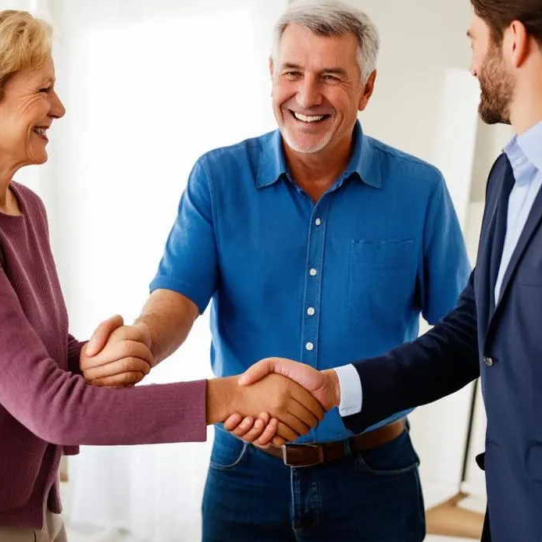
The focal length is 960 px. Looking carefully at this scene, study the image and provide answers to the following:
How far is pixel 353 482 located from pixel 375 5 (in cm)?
227

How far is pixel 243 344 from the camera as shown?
2.04 m

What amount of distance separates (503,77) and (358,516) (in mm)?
932

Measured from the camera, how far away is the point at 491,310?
4.81 ft

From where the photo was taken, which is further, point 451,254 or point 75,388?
point 451,254

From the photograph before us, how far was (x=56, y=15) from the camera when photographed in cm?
426

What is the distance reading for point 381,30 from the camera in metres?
3.72

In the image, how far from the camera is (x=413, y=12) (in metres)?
3.90

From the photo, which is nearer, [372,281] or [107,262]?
[372,281]

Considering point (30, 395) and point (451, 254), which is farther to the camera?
point (451, 254)

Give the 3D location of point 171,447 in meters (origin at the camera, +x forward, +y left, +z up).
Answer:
(3.85, 0.40, -0.71)

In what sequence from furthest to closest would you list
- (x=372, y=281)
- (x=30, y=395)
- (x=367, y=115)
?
(x=367, y=115) → (x=372, y=281) → (x=30, y=395)

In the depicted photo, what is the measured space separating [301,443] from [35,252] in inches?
25.5

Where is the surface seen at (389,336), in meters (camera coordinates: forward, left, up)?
(2.03, -0.25, -0.14)

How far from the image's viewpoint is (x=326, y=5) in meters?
1.97

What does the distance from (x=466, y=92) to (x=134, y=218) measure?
1.52 metres

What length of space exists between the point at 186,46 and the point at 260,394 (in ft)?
7.47

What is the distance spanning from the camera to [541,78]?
4.68 feet

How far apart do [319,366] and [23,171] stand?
8.21ft

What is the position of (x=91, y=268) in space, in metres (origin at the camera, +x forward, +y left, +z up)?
(4.19, 0.79, 0.01)

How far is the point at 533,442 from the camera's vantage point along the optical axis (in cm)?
138

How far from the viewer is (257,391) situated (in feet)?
5.98

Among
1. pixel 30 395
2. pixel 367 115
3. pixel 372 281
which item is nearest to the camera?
pixel 30 395
